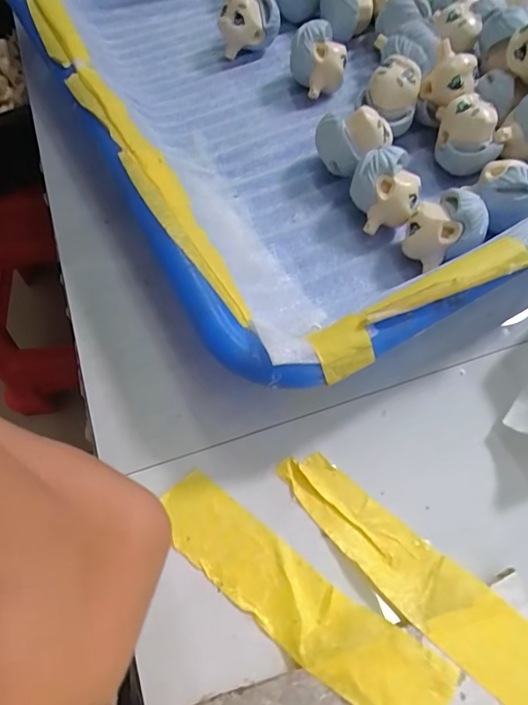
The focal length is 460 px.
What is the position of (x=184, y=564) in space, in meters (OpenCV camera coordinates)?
(-0.021, 0.057, 0.124)

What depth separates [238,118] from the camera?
0.201m

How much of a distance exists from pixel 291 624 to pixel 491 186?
0.154 metres

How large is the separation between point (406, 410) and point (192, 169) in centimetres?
12.1

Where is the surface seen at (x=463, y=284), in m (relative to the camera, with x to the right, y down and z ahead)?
(0.055, -0.019, 0.127)

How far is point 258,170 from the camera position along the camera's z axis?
7.32 inches

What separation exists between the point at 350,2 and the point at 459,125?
86 millimetres

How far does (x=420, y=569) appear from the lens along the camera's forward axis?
12.5 centimetres

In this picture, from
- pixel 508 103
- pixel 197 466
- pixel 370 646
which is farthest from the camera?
pixel 508 103

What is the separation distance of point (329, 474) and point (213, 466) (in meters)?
0.034

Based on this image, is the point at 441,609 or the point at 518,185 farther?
the point at 518,185

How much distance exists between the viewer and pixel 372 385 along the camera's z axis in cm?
14.8

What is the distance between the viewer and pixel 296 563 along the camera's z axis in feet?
0.412

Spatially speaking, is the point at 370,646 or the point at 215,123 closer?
the point at 370,646

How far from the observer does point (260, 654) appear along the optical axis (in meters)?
0.117

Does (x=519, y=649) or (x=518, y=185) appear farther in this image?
(x=518, y=185)

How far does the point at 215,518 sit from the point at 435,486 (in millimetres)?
65

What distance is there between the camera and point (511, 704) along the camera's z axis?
0.110m

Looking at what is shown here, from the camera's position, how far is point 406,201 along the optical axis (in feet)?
0.526

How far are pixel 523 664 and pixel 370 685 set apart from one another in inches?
1.52

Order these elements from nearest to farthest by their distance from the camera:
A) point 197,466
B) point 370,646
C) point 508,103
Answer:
1. point 370,646
2. point 197,466
3. point 508,103

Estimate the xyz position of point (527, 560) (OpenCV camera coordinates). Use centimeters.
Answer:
(7.3, 5.8, 12.8)

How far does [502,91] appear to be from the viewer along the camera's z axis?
18.0 centimetres
